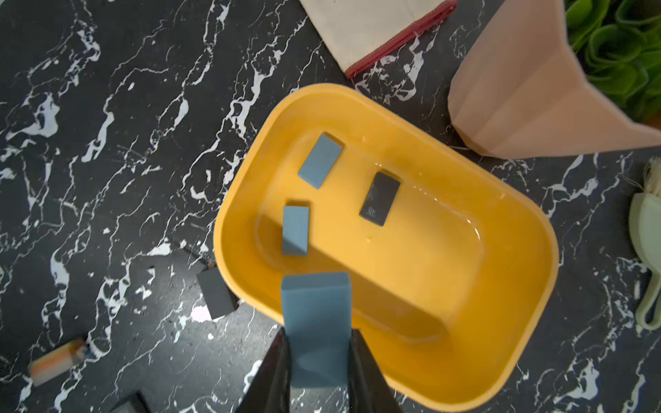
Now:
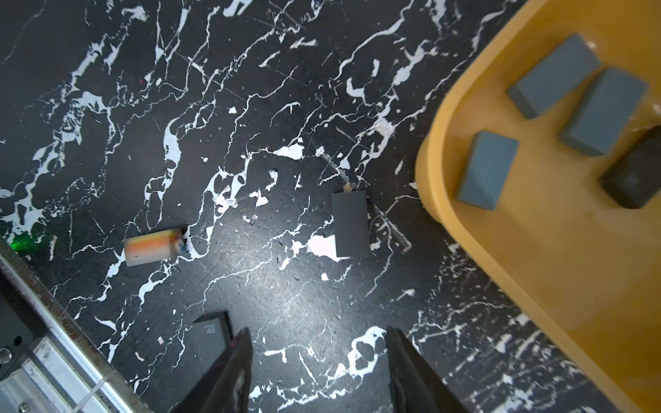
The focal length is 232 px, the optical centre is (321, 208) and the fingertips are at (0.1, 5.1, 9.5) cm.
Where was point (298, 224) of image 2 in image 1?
[180, 302]
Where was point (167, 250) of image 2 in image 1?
[70, 360]
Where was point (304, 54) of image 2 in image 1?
[153, 177]
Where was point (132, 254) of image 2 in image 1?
[37, 375]
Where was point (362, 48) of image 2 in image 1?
[195, 164]
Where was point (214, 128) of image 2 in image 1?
[94, 248]
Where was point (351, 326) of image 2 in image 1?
[240, 367]
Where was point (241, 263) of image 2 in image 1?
[141, 348]
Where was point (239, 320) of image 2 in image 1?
[150, 395]
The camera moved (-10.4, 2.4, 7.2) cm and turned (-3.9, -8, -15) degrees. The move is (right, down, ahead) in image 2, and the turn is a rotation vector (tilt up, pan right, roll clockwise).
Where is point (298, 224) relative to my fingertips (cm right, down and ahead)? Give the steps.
Match in image 1: (180, 302)
Lens distortion: small
With the camera's turn undone = (180, 302) rotated by (3.9, 8, 15) degrees = (208, 246)
Disparity in x = 208 - 298 = -90 px
Pixels from centre = 208 - 321 = -113 px
Depth = (focal length · move right - pixels from centre · move ahead) / disparity = (232 · (-10.4) - (-113) · 7.2) / (-90) = (-2412.8 - (-813.6)) / (-90) = -1599.2 / (-90) = 17.8 cm
Right of the camera = (x - centre x) · depth / focal length = (298 - 321) · 17.8 / 232 = -1.8 cm
Down from the camera = (y - centre y) · depth / focal length = (224 - 208) · 17.8 / 232 = 1.2 cm
Offset = (right, down, depth) - fingertips = (-1.8, 1.2, 17.8) - (0.1, 5.1, 9.5) = (-1.9, -3.9, 8.3) cm
Would closing now pinch that exact spot? no
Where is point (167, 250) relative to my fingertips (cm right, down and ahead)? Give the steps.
Match in image 1: (70, 360)
Lens distortion: small
With the camera's turn undone = (70, 360) rotated by (3.9, 8, 15) degrees = (114, 267)
Disparity in x = 114 - 167 = -53 px
Pixels from centre = 114 - 321 = -207 px
Depth = (focal length · move right - pixels from centre · move ahead) / disparity = (232 · (-10.4) - (-207) · 7.2) / (-53) = (-2412.8 - (-1490.4)) / (-53) = -922.4 / (-53) = 17.4 cm
Right of the camera ≈ -11.6 cm
Down from the camera ≈ 2.9 cm
Offset = (right, down, depth) - fingertips = (-11.6, 2.9, 17.4) - (0.1, 5.1, 9.5) = (-11.7, -2.2, 7.9) cm
Would closing now pinch that exact spot? no
